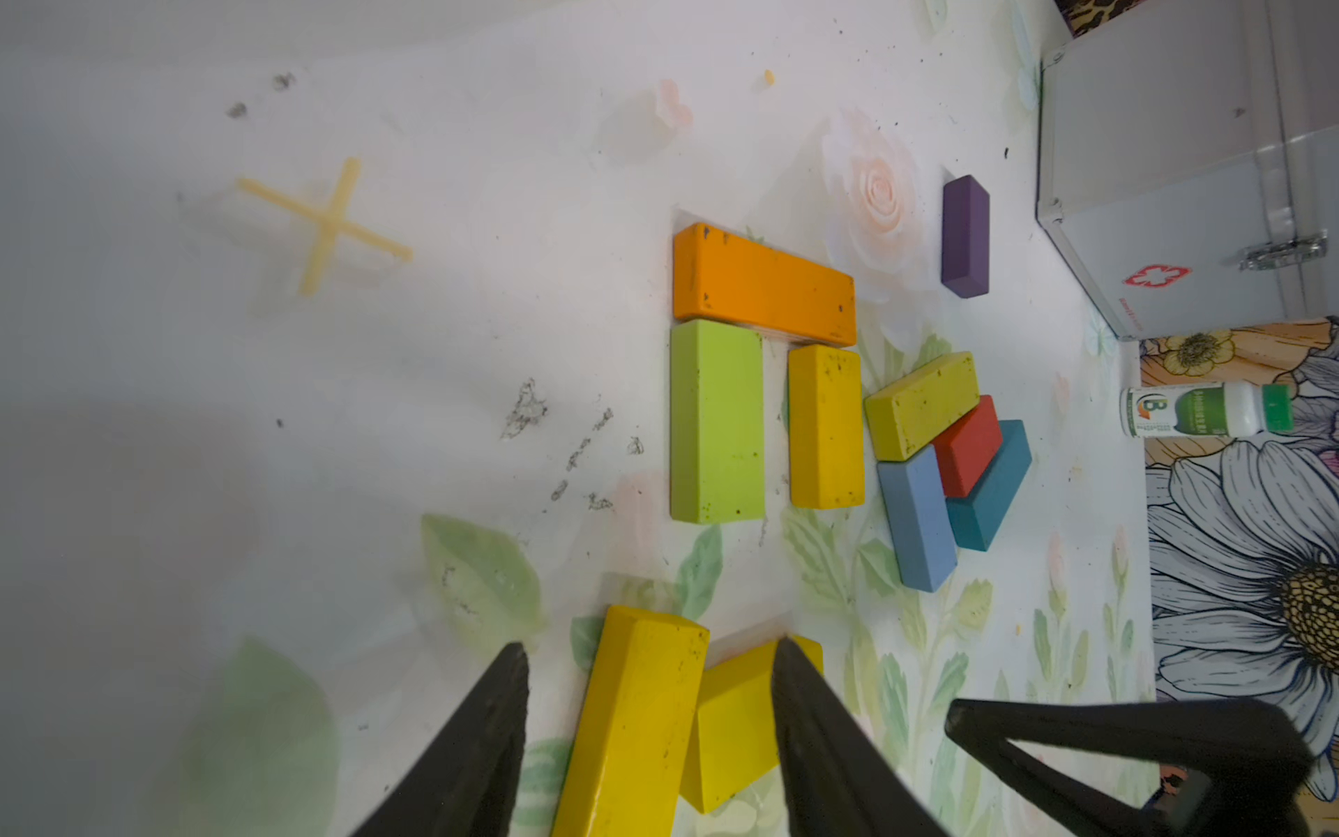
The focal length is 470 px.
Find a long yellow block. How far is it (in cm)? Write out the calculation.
Pixel: (923, 402)
Edges: (905, 376), (939, 433)
Size in pixels = √((939 − 905)² + (433 − 376)²) = 66 px
Actual size ≈ 3.2 cm
Depth = focal length × actual size ÷ size in pixels = 470 × 3.2 ÷ 66 = 22.8 cm
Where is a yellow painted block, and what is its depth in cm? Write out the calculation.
Pixel: (630, 748)
Edges: (580, 719), (688, 741)
Size in pixels = √((688 − 580)² + (741 − 719)²) = 110 px
Actual size ≈ 3.2 cm
Depth = focal length × actual size ÷ size in pixels = 470 × 3.2 ÷ 110 = 13.7 cm
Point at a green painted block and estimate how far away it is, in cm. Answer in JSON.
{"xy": [718, 489], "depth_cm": 14.7}
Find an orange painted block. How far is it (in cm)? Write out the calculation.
Pixel: (741, 283)
Edges: (758, 328), (772, 249)
Size in pixels = √((772 − 758)² + (328 − 249)²) = 80 px
Actual size ≈ 2.9 cm
Depth = focal length × actual size ÷ size in pixels = 470 × 2.9 ÷ 80 = 17.0 cm
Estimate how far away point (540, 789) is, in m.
0.125
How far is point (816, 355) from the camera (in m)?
0.181
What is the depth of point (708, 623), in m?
0.160
